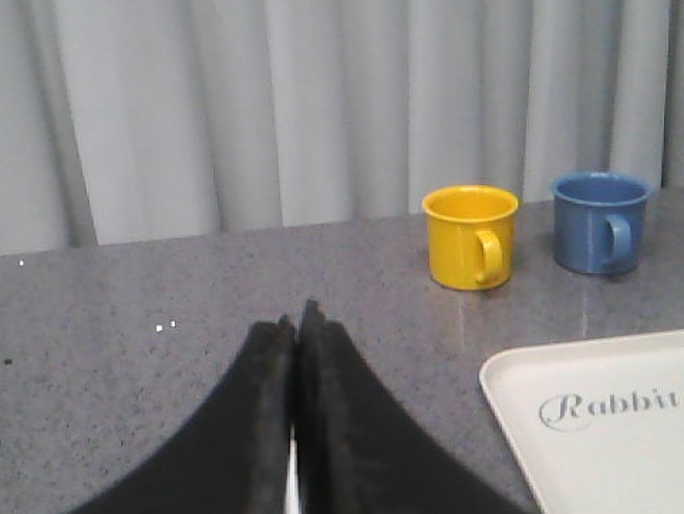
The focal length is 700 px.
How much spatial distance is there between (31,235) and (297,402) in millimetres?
686

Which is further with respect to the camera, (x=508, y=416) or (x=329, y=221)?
(x=329, y=221)

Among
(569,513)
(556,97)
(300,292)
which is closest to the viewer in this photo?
(569,513)

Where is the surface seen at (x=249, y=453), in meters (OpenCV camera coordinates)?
(-0.010, 0.021, 0.077)

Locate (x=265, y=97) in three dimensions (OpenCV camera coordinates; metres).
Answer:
(-0.078, -0.161, 0.695)

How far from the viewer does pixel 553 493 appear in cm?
38.6

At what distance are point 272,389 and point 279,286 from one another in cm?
52.7

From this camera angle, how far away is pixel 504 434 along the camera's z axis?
43.0 centimetres

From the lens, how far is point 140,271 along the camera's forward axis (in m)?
0.672

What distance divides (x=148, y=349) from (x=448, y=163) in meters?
0.367

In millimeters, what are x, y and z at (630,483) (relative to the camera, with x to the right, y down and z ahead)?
(151, 118, 389)

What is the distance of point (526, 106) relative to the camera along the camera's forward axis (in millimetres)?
721

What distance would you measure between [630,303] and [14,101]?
0.581 m

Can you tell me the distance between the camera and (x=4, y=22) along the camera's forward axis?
631 millimetres

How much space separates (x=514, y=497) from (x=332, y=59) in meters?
0.440

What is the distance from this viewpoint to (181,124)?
26.99 inches

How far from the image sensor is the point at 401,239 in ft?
2.275

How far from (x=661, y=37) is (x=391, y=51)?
0.855 feet

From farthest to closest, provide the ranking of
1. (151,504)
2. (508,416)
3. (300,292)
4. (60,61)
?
(60,61) > (300,292) > (508,416) > (151,504)

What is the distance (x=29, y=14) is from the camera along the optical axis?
0.644 meters

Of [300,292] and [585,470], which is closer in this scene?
[585,470]

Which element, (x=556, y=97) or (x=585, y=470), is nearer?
(x=585, y=470)

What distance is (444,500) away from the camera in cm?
7.1
